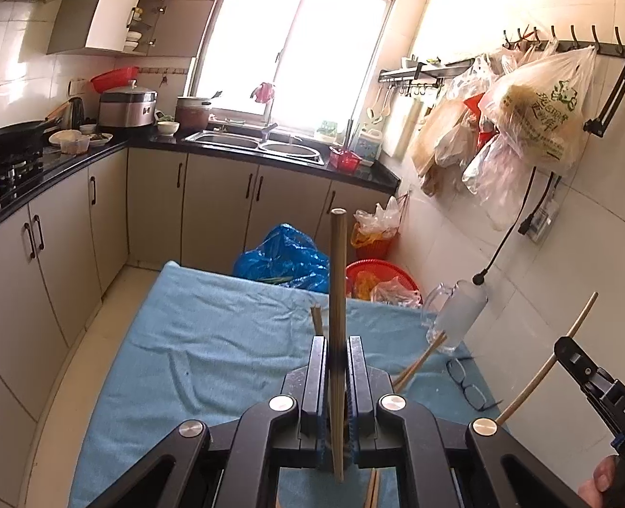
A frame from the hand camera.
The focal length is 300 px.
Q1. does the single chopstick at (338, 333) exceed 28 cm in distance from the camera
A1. No.

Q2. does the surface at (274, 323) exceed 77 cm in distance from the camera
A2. No.

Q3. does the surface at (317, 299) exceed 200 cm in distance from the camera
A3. No.

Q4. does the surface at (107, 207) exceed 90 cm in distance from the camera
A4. Yes.

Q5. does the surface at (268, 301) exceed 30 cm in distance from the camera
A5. Yes.

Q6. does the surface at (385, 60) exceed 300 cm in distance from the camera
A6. No.

